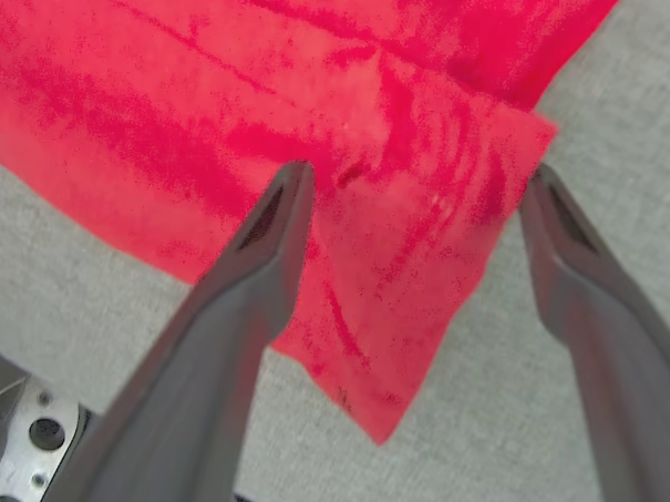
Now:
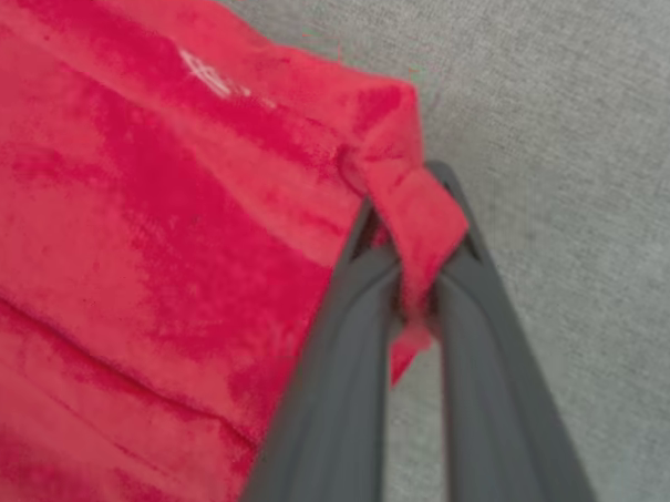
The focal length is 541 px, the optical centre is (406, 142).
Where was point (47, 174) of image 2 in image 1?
out of view
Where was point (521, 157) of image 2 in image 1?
out of view
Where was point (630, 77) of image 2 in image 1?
out of view
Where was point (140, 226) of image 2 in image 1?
out of view
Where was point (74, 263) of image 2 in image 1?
out of view
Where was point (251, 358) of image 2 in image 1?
out of view
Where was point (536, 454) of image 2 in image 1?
on the gripper
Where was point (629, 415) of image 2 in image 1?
out of view
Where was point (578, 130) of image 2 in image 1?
out of view
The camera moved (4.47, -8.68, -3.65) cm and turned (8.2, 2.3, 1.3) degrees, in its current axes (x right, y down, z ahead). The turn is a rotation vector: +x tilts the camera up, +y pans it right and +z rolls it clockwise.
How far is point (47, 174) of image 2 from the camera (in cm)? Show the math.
In image 1: out of view, so can't triangulate
Estimated depth: about 17.5 cm
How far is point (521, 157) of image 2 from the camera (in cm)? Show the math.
In image 1: out of view, so can't triangulate
Estimated depth: about 17.5 cm
